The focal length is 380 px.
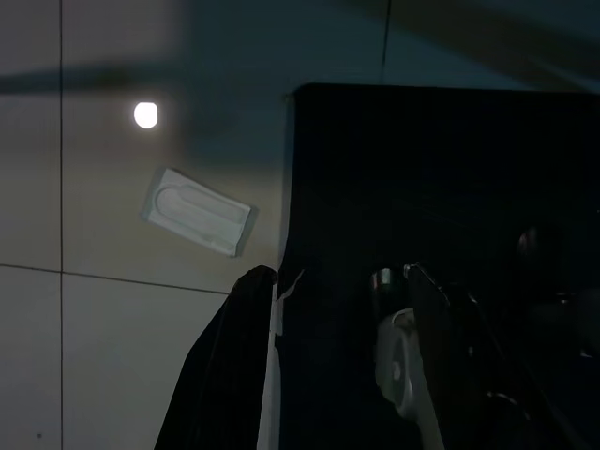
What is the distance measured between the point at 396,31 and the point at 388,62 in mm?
50

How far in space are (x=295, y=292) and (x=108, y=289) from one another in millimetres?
362

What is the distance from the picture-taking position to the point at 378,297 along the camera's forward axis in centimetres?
65.9

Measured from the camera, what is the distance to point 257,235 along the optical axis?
2.250 ft

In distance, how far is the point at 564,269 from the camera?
2.105 feet

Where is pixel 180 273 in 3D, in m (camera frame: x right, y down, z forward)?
(-0.230, 0.087, 0.708)

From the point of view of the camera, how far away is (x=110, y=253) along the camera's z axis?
72.0 centimetres

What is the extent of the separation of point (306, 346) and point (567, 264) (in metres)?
0.47

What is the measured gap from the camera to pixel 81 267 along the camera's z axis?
731mm

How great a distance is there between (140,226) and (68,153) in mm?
192

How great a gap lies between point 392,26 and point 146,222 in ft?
1.79

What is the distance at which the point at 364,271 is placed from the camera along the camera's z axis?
2.203 feet

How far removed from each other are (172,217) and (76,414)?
0.46m

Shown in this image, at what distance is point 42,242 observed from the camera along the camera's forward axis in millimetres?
733

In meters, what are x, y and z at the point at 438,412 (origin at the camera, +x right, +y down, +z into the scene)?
(0.029, 0.041, 0.083)

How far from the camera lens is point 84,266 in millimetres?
730

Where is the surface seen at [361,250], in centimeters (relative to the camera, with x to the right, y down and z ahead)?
(9.8, 4.3, 66.8)

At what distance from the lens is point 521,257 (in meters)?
0.64
